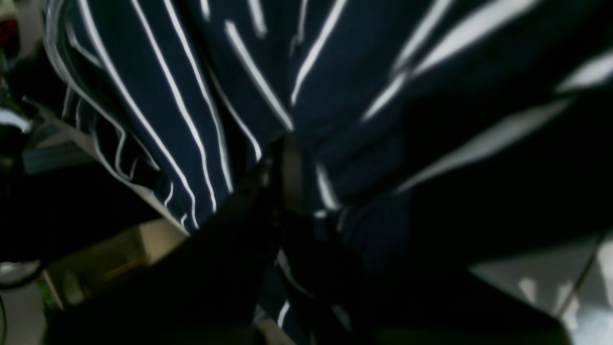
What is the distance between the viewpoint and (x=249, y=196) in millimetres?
81
